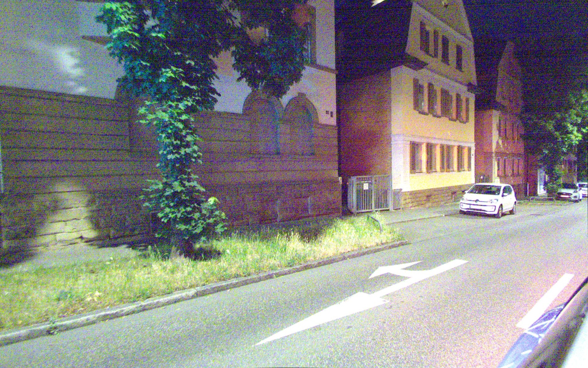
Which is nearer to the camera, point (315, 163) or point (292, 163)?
point (292, 163)

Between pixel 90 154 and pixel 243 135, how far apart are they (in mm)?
3769

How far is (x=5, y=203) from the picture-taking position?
5.54m

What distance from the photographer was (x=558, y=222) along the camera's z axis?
37.2 feet

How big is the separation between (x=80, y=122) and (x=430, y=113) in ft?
51.5

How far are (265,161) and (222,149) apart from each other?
4.75 ft

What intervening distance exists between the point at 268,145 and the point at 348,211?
4996 mm

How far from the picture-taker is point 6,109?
18.2ft

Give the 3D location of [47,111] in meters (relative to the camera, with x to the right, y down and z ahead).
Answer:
(-4.72, -1.28, 5.92)

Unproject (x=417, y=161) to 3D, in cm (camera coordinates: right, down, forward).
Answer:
(675, -96, 1607)

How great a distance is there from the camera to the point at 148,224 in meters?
7.01

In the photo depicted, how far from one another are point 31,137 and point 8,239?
1.86 m

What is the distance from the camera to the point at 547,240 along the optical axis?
7.84m

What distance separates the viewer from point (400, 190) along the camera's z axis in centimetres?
1465

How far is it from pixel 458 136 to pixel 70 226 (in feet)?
64.4

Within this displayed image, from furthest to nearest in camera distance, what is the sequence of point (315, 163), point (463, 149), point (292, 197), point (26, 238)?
1. point (463, 149)
2. point (315, 163)
3. point (292, 197)
4. point (26, 238)

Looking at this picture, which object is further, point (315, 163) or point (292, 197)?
point (315, 163)

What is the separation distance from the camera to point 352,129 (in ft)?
55.3

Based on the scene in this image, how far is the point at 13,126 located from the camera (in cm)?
561

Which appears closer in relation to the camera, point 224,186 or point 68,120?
point 68,120

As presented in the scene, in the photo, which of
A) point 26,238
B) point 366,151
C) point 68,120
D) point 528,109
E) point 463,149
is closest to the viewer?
point 26,238

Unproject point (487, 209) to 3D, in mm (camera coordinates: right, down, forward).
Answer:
(8708, 1226, 13400)

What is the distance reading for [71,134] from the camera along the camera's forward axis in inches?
243
